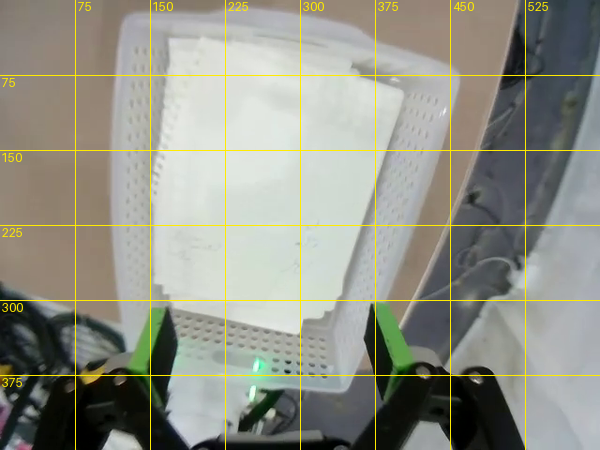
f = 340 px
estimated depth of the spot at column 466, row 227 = 124.5 centimetres
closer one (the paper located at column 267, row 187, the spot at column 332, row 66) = the spot at column 332, row 66
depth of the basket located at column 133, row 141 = 21.7 centimetres
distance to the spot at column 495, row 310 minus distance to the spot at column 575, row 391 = 53.8 centimetres
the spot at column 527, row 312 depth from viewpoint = 113.2 centimetres
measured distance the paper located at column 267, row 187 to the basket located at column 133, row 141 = 12.0 centimetres
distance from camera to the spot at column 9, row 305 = 52.5 centimetres
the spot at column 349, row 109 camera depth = 26.1 centimetres
